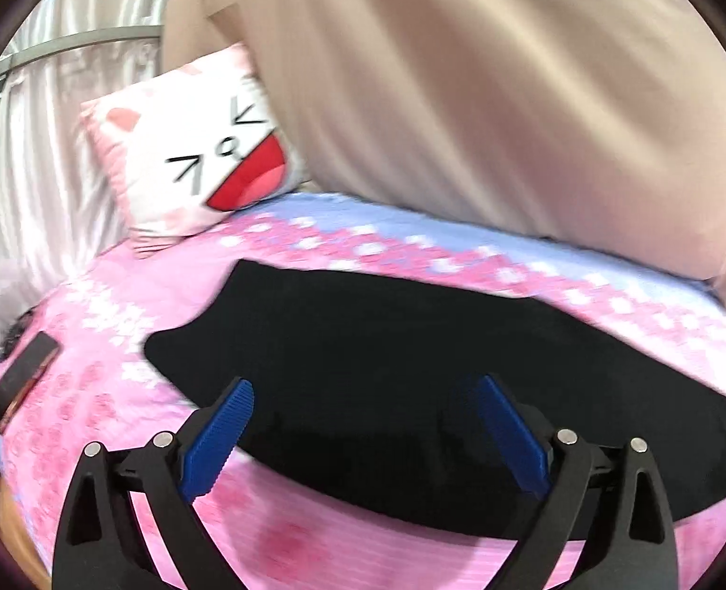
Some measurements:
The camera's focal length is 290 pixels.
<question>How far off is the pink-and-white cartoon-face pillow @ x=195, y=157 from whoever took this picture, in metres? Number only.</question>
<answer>0.374</answer>
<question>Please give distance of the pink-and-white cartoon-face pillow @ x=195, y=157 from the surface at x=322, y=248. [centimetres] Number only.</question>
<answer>26.6</answer>
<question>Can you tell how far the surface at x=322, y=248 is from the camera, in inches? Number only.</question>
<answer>16.0</answer>
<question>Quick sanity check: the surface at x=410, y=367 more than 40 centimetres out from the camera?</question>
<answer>no</answer>
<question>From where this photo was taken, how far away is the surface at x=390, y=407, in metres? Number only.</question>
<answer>0.182</answer>
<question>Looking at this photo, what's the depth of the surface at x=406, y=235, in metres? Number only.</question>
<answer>0.443</answer>
